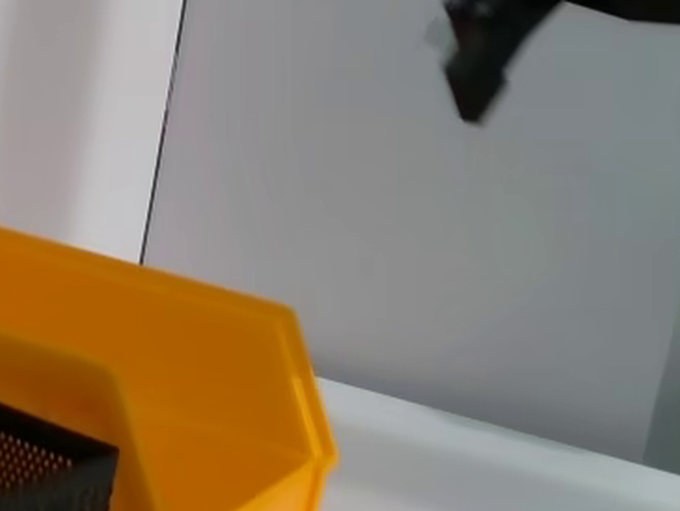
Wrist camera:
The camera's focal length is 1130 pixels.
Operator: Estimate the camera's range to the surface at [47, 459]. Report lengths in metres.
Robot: 0.350 m
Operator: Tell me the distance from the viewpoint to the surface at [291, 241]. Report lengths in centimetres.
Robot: 84.3 cm
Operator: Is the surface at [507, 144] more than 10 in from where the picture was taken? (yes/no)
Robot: Yes
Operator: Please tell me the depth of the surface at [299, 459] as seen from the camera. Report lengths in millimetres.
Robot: 497 mm
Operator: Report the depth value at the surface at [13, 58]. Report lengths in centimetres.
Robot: 65.0 cm
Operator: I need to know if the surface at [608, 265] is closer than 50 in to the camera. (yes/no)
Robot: Yes
